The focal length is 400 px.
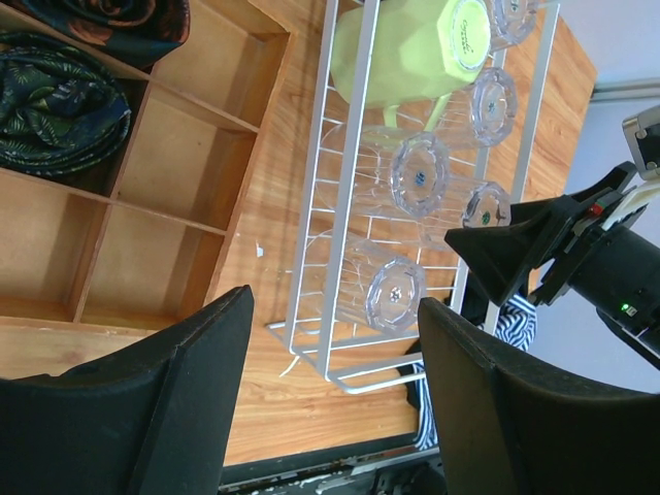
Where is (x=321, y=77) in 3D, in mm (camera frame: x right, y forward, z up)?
(-13, 334, 144)

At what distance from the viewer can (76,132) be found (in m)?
0.222

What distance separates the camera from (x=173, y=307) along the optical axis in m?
0.341

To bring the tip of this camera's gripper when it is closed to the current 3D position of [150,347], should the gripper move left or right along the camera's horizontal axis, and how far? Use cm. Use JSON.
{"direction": "left", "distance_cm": 4.1}

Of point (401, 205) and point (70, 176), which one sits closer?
point (70, 176)

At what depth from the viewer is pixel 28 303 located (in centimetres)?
26.8

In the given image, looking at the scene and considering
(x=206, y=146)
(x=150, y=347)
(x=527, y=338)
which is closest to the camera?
(x=150, y=347)

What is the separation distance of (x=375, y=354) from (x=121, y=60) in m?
0.419

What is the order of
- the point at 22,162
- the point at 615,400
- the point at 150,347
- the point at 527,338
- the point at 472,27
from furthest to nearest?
1. the point at 527,338
2. the point at 472,27
3. the point at 22,162
4. the point at 150,347
5. the point at 615,400

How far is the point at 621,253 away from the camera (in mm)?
266

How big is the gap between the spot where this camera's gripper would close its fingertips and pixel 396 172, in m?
0.173

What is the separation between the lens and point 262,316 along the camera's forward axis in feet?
1.324

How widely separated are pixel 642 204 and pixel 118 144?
1.144 ft

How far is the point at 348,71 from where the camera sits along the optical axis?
327 mm

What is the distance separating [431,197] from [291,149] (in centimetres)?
14.5

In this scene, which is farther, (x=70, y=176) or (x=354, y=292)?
(x=354, y=292)

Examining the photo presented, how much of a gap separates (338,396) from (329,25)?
401 mm

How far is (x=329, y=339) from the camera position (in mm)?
317

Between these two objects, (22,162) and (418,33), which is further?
(418,33)

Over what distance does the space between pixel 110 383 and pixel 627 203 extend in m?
0.304

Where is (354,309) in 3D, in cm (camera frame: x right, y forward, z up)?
(1.4, 32.2, -4.7)

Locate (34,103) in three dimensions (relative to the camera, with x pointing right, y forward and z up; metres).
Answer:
(-0.161, 0.212, 0.079)

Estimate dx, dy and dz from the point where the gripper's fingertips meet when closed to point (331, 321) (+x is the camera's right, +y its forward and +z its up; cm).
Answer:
(-0.3, 16.5, -3.6)

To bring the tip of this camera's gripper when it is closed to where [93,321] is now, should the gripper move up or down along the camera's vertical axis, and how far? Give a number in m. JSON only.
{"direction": "down", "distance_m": 0.030}

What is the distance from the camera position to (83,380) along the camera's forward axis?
0.207ft

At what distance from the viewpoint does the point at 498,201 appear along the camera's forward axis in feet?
1.194

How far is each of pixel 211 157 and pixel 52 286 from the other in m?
0.152
